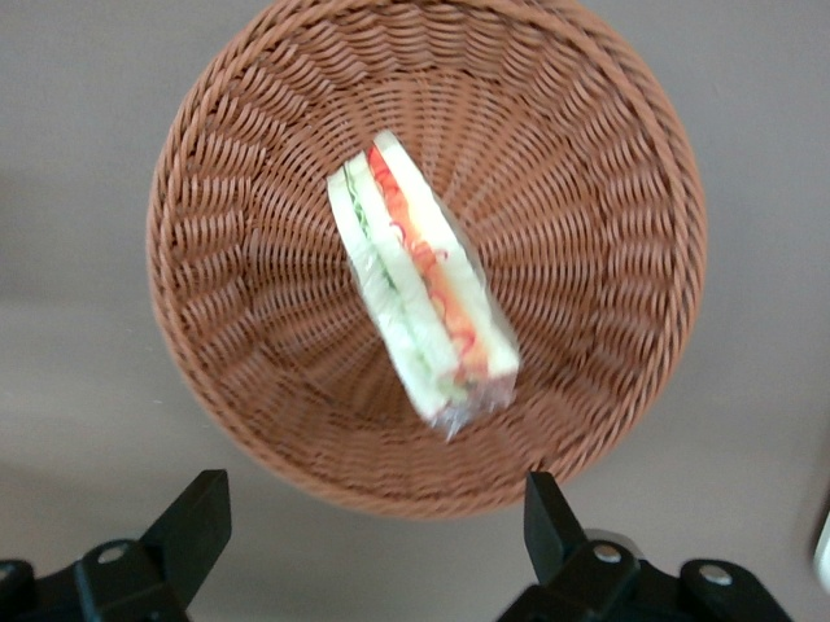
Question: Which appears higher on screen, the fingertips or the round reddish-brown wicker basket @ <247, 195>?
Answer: The round reddish-brown wicker basket @ <247, 195>

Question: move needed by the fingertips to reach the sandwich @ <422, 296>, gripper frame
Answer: Right: 1.4 cm; up: 5.2 cm; forward: 6.3 cm

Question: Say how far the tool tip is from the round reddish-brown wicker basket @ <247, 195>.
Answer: Around 20.1 cm

